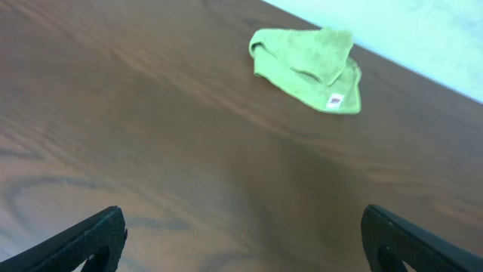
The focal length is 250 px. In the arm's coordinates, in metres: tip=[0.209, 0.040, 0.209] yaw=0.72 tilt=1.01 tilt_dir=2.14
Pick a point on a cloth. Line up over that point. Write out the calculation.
Cloth: at (304, 63)
Going straight down, the gripper lands at: (195, 267)
Error right in the picture ≈ 0.170 m
Error up in the picture ≈ 0.347 m
Picture right, in the arm's axes = (cos(yaw), sin(yaw)) = (cos(0.72), sin(0.72)) = (0.752, 0.659)
Picture up, in the arm's axes = (-sin(yaw), cos(yaw)) = (-0.659, 0.752)
Move = error right × picture right + error up × picture up = 0.170 × (0.752, 0.659) + 0.347 × (-0.659, 0.752) = (-0.101, 0.373) m
Goal = tip + move = (0.209, 0.040) + (-0.101, 0.373) = (0.108, 0.413) m
Distance to move = √((-0.101)² + 0.373²) = 0.386 m
Lined up to begin with (within 0.02 m)? 0.386 ≥ 0.02, so no
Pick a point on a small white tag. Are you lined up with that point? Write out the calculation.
Small white tag: at (336, 98)
Going straight down, the gripper lands at: (195, 267)
Error right in the picture ≈ 0.226 m
Error up in the picture ≈ 0.276 m
Picture right, in the arm's axes = (cos(yaw), sin(yaw)) = (cos(0.72), sin(0.72)) = (0.752, 0.659)
Picture up, in the arm's axes = (-sin(yaw), cos(yaw)) = (-0.659, 0.752)
Move = error right × picture right + error up × picture up = 0.226 × (0.752, 0.659) + 0.276 × (-0.659, 0.752) = (-0.012, 0.356) m
Goal = tip + move = (0.209, 0.040) + (-0.012, 0.356) = (0.197, 0.396) m
Distance to move = √((-0.012)² + 0.356²) = 0.356 m
Lined up (within 0.02 m)? 0.356 ≥ 0.02, so no
